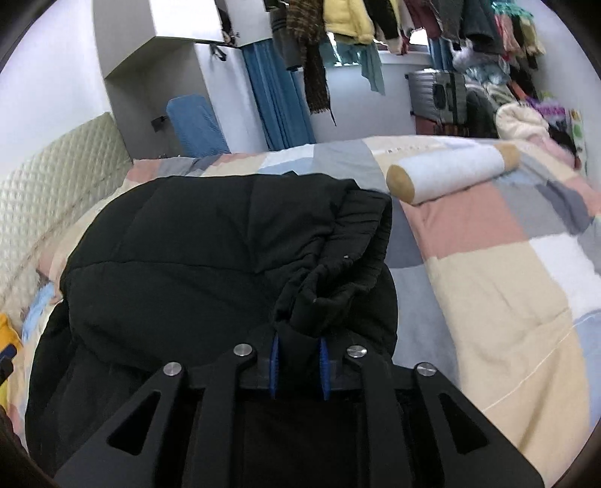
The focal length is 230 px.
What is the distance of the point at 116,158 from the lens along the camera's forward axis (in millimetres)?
897

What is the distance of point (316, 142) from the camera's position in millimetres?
2049

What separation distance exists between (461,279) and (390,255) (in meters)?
0.096

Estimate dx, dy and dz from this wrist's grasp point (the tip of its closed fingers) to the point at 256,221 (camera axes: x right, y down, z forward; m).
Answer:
(-0.026, -0.053, 0.010)

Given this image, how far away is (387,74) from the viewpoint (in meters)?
1.496

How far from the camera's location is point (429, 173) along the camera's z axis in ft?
1.040

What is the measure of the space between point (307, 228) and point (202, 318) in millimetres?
78

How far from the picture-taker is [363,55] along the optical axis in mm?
1104

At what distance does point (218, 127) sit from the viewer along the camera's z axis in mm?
1189

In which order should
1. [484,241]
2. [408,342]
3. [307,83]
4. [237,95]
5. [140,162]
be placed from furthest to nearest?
[237,95] > [307,83] > [140,162] > [484,241] > [408,342]

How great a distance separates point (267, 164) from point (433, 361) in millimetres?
648

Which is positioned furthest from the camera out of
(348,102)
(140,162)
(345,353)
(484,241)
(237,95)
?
(348,102)

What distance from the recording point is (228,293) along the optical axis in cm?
12.6

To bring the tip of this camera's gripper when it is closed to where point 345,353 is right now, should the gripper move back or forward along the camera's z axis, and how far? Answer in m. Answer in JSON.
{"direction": "back", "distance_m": 0.056}

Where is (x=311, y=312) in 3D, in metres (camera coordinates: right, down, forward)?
(0.005, 0.024, 0.085)

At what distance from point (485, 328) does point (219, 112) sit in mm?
1564

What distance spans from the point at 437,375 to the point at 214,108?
152.8 centimetres

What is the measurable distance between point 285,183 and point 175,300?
0.349 feet

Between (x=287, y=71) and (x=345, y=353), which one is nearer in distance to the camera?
(x=345, y=353)

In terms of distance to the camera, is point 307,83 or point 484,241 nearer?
point 484,241

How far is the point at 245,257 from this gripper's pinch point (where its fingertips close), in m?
0.044

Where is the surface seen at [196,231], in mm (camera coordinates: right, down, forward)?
(-67, -11, 143)

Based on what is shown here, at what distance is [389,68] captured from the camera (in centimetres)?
144.8

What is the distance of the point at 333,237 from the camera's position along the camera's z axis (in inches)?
4.82

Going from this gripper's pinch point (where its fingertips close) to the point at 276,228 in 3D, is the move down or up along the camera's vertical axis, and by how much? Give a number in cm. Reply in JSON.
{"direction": "up", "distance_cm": 4.7}

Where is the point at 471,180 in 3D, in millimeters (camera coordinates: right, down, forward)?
(332, -127, 334)

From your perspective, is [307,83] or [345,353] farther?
[307,83]
